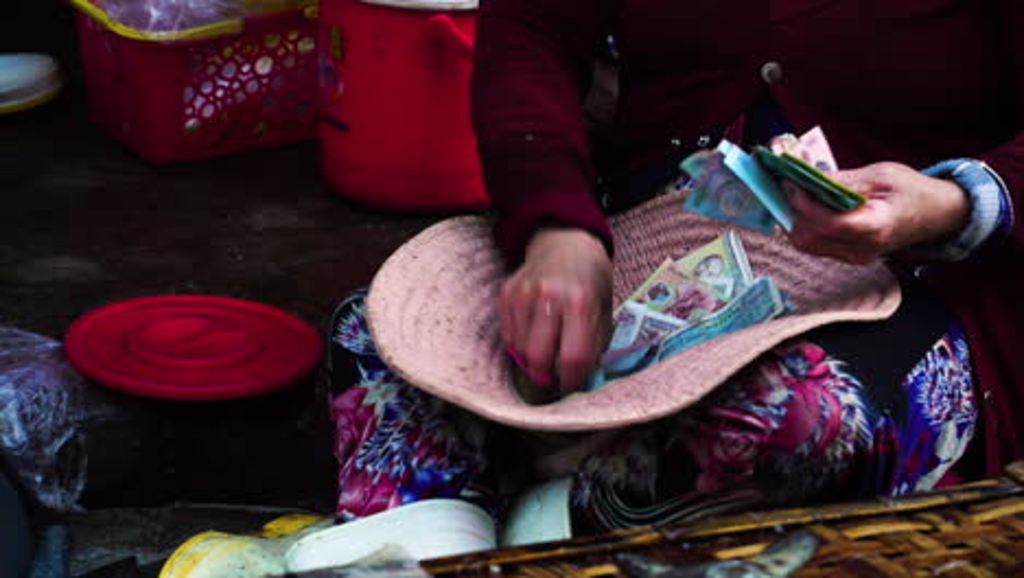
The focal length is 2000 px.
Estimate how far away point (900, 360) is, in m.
1.450
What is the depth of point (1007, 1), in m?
1.498
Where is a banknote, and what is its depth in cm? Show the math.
Position in the image: (727, 318)
Endpoints: (644, 360), (780, 294)
Size in the image = √((780 − 644)² + (360 − 294)²) = 151 px
Real size ≈ 11.4 cm
Distance from the camera = focal length × real size ÷ size in the image = 2000 × 11.4 ÷ 151 = 151.0 cm
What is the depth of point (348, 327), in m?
1.659
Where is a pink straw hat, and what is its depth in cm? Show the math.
Position in the image: (473, 353)
Endpoints: (373, 331), (898, 296)
Size in the image = √((898 − 373)² + (331 − 296)²) = 526 px
Real size ≈ 39.8 cm
Distance from the camera = focal length × real size ÷ size in the image = 2000 × 39.8 ÷ 526 = 151.3 cm
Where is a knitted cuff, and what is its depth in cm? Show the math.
Position in the image: (981, 209)
Endpoints: (952, 259), (987, 165)
Size in the image = √((987 − 952)² + (259 − 165)²) = 100 px
Real size ≈ 7.3 cm
Distance from the camera = focal length × real size ÷ size in the image = 2000 × 7.3 ÷ 100 = 146.0 cm
